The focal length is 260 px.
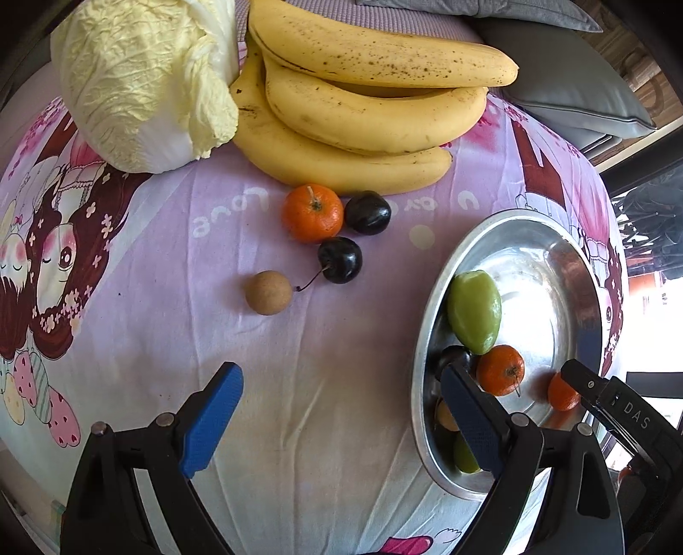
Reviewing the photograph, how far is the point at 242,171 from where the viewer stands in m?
0.16

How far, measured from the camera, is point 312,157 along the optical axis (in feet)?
0.47

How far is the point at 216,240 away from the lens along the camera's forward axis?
15.2 centimetres

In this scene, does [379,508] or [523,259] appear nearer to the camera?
[379,508]

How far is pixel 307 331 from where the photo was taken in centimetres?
15.7

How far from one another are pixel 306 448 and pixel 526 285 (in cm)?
21.6

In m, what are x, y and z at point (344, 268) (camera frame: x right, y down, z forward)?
(0.002, -0.014, 0.146)

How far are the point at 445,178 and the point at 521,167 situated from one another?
0.378ft

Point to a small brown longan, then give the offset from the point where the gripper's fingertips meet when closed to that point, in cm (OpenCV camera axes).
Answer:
(268, 293), offset (-3.9, -3.5, 0.9)

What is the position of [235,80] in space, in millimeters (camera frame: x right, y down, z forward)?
(-63, -128, 109)

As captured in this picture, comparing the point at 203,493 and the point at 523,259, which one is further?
the point at 523,259

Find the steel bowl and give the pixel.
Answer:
(573, 273)

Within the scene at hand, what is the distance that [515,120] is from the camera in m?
0.22

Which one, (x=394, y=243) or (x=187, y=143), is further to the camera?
(x=394, y=243)

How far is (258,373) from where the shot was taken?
0.15m

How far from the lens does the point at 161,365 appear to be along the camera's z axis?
138mm

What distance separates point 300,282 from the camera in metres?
0.16

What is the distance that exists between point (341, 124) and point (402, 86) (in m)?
0.05

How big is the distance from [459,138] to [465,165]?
33mm
